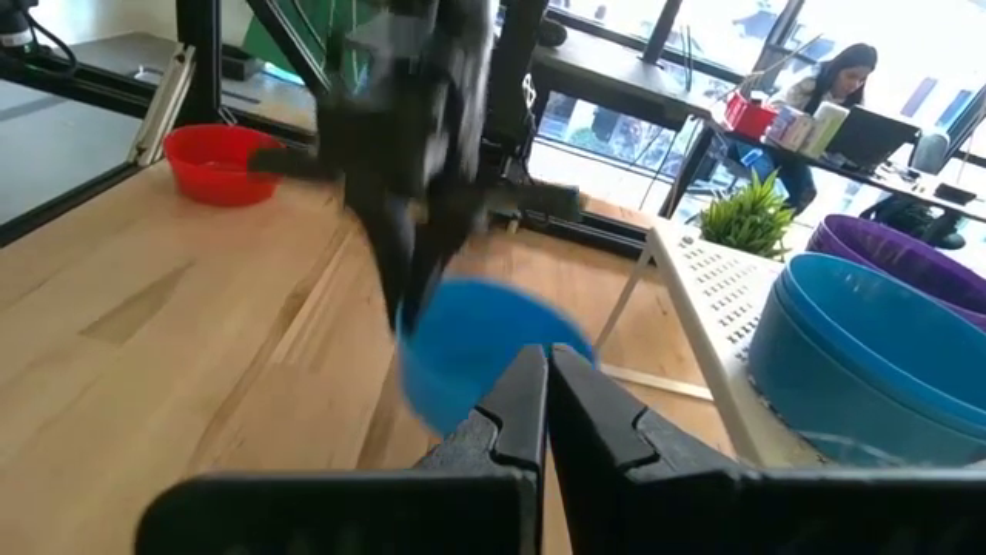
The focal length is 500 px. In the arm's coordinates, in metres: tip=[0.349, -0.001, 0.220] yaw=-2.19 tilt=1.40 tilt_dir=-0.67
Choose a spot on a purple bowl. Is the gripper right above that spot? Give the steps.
Purple bowl: pixel (909, 261)
Where the gripper would land: below the picture
Error right in the picture ≈ 0.297 m
Error up in the picture ≈ 0.226 m
Picture right, in the arm's axes = (cos(yaw), sin(yaw)) = (cos(-2.19), sin(-2.19)) = (-0.580, -0.814)
Picture up, in the arm's axes = (-sin(yaw), cos(yaw)) = (0.814, -0.580)
Move = error right × picture right + error up × picture up = 0.297 × (-0.580, -0.814) + 0.226 × (0.814, -0.580) = (0.012, -0.373) m
New position = tip + move = (0.349, -0.001) + (0.012, -0.373) = (0.361, -0.374) m
Length of the move = √(0.012² + (-0.373)²) = 0.373 m
Lined up (within 0.02 m)? 0.373 ≥ 0.02, so no
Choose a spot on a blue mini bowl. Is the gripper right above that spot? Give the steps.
Blue mini bowl: pixel (898, 339)
Where the gripper would land: below the picture
Error right in the picture ≈ 0.230 m
Error up in the picture ≈ 0.137 m
Picture right, in the arm's axes = (cos(yaw), sin(yaw)) = (cos(-2.19), sin(-2.19)) = (-0.580, -0.814)
Picture up, in the arm's axes = (-sin(yaw), cos(yaw)) = (0.814, -0.580)
Move = error right × picture right + error up × picture up = 0.230 × (-0.580, -0.814) + 0.137 × (0.814, -0.580) = (-0.022, -0.267) m
New position = tip + move = (0.349, -0.001) + (-0.022, -0.267) = (0.327, -0.268) m
Length of the move = √((-0.022)² + (-0.267)²) = 0.268 m
Lined up (within 0.02 m)? 0.268 ≥ 0.02, so no
